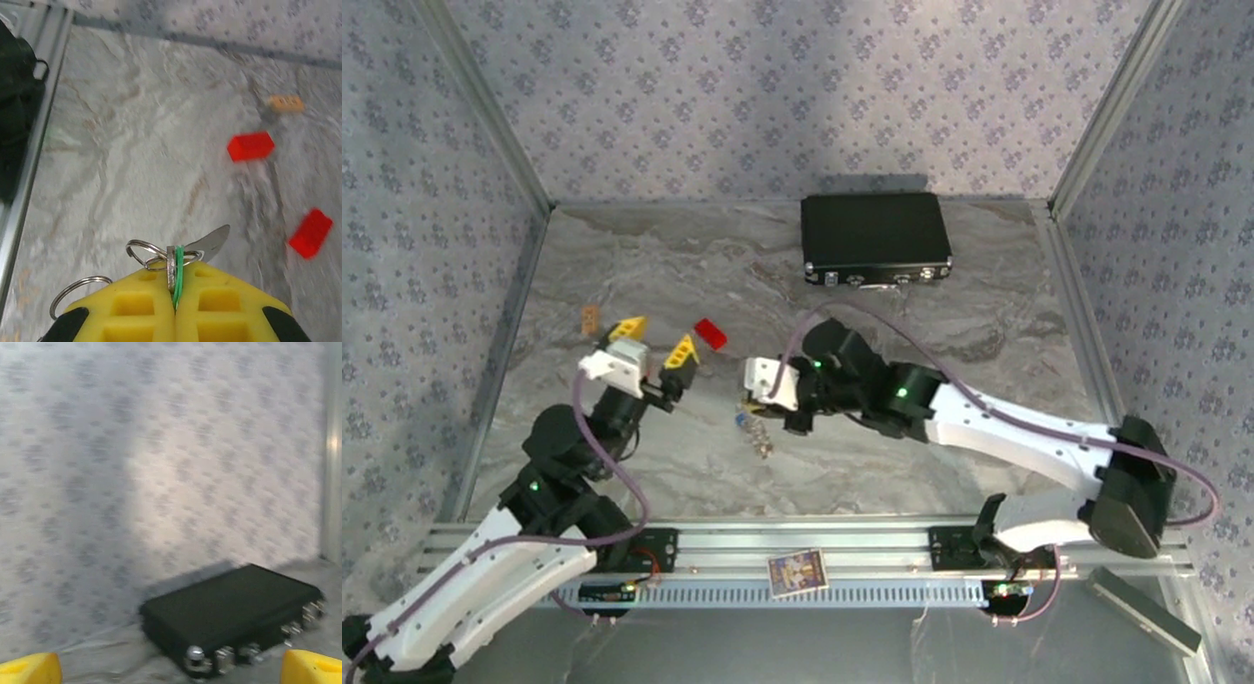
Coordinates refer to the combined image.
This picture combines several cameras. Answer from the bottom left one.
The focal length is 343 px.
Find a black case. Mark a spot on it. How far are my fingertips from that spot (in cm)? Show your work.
Where the fingertips would meet: at (169, 670), depth ≈ 9.3 cm
Black case: at (230, 615), depth ≈ 57.6 cm
Forward = object depth - fingertip depth = 57.6 - 9.3 = 48.3 cm
Right of the fingertips ≈ 11.0 cm
Down from the fingertips ≈ 9.0 cm
Straight-line distance = √(forward² + right² + down²) = √(48.3² + 11.0² + 9.0²) = 50.3 cm
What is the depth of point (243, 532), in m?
0.836
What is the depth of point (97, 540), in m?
0.673
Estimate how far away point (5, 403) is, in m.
0.553
